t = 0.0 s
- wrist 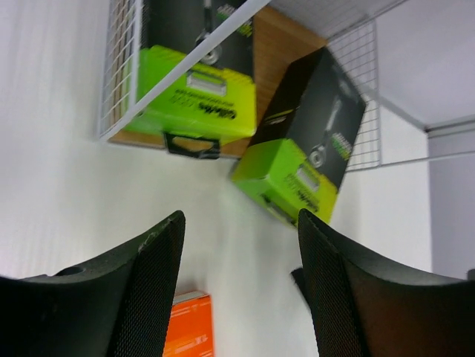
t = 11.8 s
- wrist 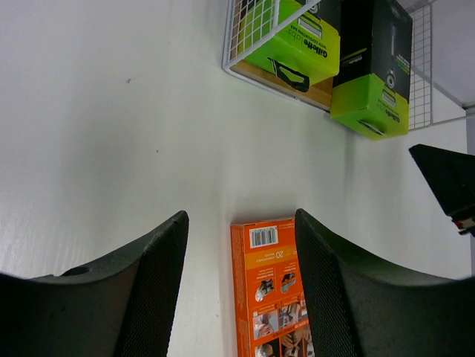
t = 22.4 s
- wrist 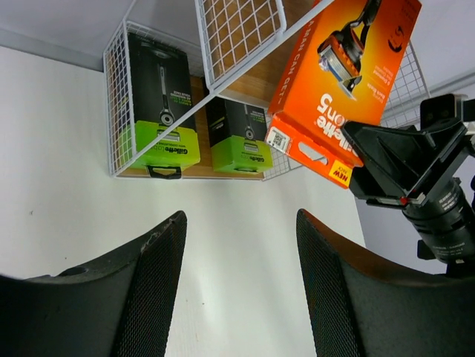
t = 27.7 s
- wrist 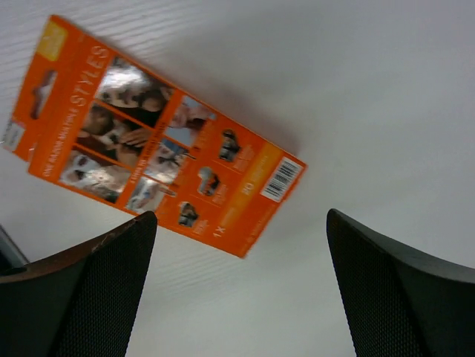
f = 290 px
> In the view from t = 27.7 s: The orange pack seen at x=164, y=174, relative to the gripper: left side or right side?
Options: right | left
left
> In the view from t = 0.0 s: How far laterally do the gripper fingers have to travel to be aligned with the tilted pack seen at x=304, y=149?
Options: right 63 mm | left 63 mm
right 63 mm
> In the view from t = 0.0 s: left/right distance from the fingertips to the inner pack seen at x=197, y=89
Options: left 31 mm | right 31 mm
left 31 mm
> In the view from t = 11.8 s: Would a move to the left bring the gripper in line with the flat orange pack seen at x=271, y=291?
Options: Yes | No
No
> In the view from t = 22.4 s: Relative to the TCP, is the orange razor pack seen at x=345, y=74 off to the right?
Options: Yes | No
Yes
